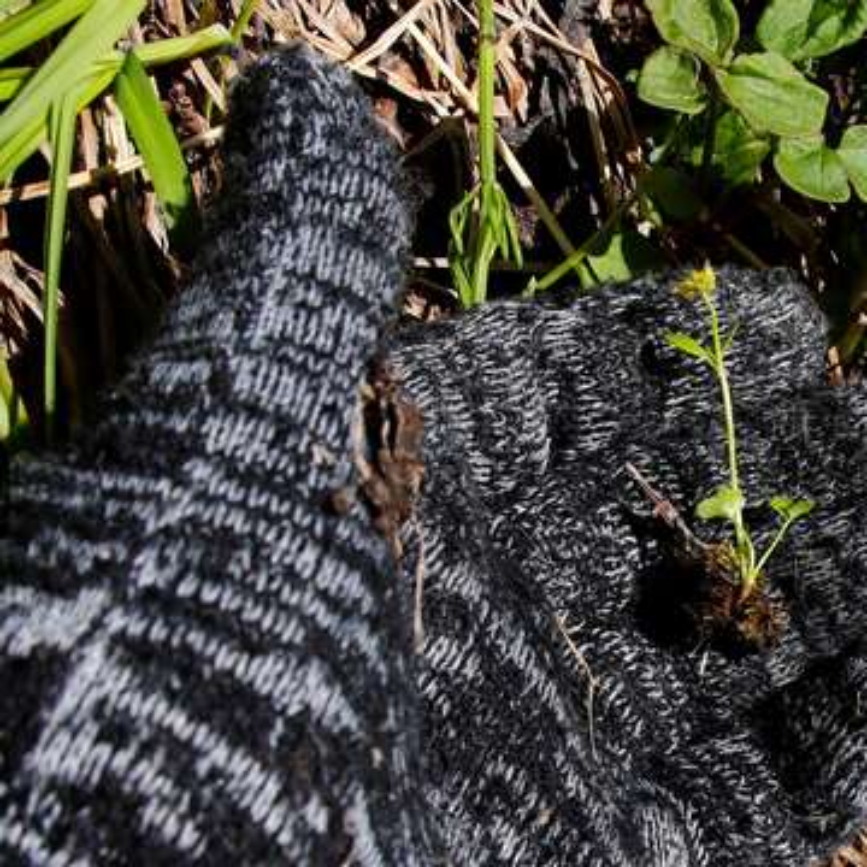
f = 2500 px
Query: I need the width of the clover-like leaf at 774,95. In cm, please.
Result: Around 1.3 cm across.
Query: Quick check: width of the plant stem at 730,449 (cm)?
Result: My estimate is 0.1 cm.
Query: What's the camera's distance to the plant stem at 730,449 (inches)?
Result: That's 15.1 in.
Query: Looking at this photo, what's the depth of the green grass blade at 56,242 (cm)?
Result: The green grass blade at 56,242 sits about 34.9 cm away.
